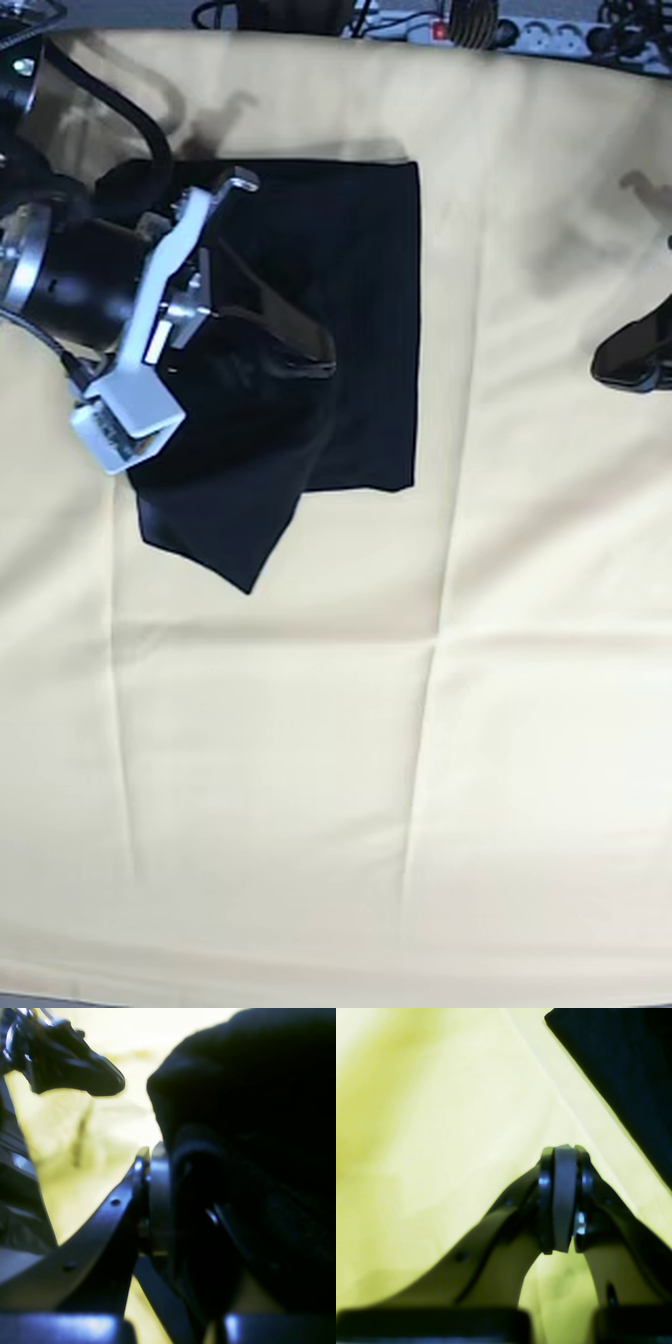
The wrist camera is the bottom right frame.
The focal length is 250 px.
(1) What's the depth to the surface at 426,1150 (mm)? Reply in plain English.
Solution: The distance from the camera to the surface at 426,1150 is 162 mm.
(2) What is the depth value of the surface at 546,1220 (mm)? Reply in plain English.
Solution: The camera sees the surface at 546,1220 at a depth of 97 mm.
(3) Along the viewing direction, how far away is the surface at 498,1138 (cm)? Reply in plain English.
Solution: From where the picture was taken, the surface at 498,1138 is about 17.3 cm away.
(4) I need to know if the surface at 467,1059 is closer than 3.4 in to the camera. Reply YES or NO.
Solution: NO.
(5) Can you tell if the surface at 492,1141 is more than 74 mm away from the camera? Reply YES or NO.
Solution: YES.
